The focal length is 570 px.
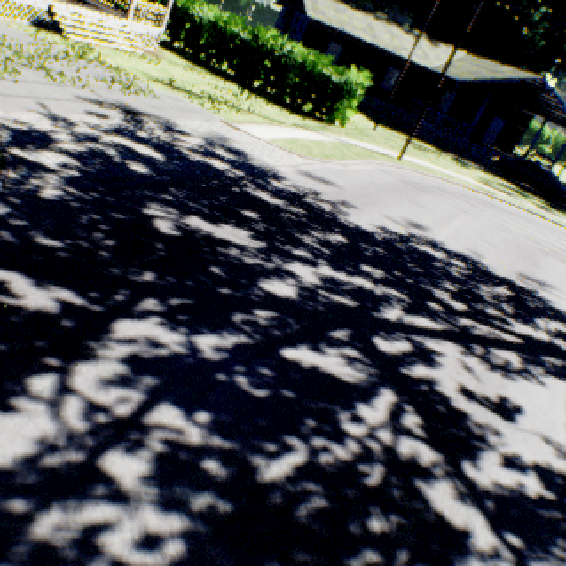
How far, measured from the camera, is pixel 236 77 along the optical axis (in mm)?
29597

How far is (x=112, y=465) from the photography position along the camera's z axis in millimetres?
5015

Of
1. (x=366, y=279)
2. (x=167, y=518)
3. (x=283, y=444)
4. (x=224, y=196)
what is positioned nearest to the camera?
(x=167, y=518)

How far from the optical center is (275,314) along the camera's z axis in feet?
28.4

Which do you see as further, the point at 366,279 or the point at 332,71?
the point at 332,71

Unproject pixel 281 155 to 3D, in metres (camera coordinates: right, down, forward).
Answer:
(-0.09, -4.16, 18.07)

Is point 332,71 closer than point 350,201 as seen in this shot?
No

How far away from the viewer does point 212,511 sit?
507 centimetres

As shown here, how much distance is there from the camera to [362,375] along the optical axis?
822 cm

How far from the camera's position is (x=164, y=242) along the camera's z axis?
9.21 metres

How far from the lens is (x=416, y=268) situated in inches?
533

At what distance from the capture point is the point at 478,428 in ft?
27.3

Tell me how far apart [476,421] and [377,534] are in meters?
3.35

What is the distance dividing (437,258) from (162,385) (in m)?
10.5

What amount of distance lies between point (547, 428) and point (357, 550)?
509 cm

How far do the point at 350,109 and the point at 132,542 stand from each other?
2694cm

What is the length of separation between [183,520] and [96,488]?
2.55ft

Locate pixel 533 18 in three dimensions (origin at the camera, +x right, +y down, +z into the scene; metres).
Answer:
(21.83, -23.35, 50.06)

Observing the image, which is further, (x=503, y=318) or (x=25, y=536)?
(x=503, y=318)

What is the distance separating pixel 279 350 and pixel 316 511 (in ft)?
8.48

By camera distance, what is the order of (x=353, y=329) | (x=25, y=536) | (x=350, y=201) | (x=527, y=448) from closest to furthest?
(x=25, y=536)
(x=527, y=448)
(x=353, y=329)
(x=350, y=201)

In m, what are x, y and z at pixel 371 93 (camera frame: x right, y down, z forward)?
(6.61, -14.44, 42.57)

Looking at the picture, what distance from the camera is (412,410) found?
26.2 ft
